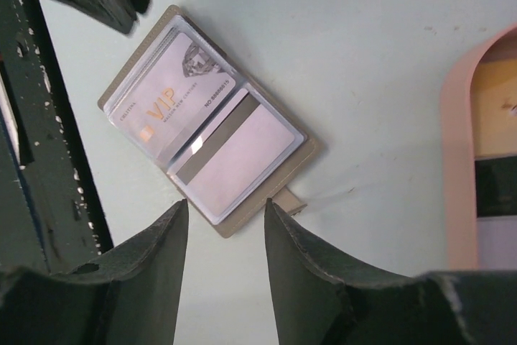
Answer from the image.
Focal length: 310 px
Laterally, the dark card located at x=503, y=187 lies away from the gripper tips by 17.4cm to the right.
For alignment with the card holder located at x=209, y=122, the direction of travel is left.
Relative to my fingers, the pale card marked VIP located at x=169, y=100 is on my left.
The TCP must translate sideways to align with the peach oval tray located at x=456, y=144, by 13.9cm to the right.
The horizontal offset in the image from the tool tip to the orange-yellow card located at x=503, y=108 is 16.1cm to the right.
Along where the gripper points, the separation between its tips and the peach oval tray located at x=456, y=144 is 4.8cm.
